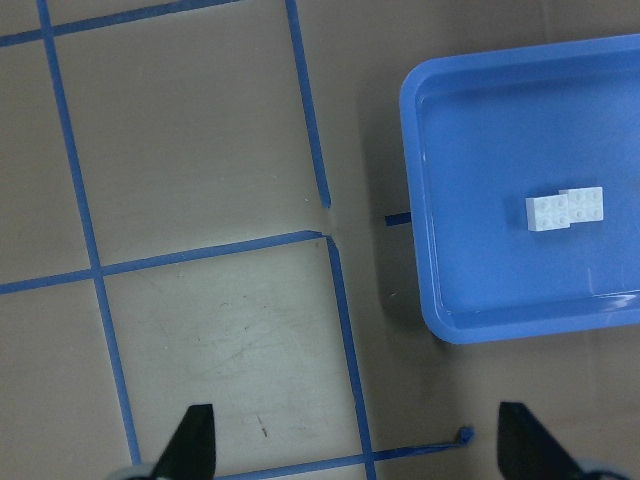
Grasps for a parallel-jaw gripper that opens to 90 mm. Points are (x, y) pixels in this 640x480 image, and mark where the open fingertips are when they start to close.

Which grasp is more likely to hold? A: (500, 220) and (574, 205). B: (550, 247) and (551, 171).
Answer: B

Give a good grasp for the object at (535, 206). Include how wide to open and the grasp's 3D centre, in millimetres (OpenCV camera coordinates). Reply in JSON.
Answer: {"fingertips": [[556, 180], [563, 236]], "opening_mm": 56, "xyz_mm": [233, -30, 456]}

